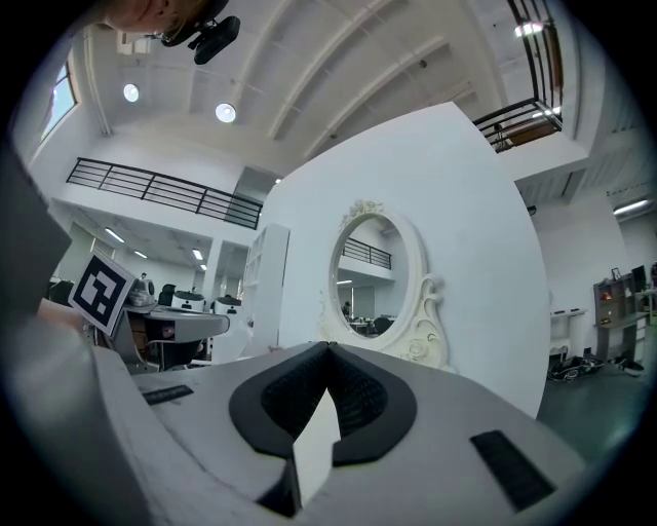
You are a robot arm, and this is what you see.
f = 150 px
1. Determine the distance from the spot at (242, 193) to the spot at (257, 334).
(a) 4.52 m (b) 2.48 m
a
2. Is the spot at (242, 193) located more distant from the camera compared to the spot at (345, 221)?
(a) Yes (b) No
a
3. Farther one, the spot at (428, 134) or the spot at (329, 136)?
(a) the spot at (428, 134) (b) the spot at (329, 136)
b
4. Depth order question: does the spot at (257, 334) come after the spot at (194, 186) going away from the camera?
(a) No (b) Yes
a
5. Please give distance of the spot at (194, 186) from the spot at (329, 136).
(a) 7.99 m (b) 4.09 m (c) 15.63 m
b
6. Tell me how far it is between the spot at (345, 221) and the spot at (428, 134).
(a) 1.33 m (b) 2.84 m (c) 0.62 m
c
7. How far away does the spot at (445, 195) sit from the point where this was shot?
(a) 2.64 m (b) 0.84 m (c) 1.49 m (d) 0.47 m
d
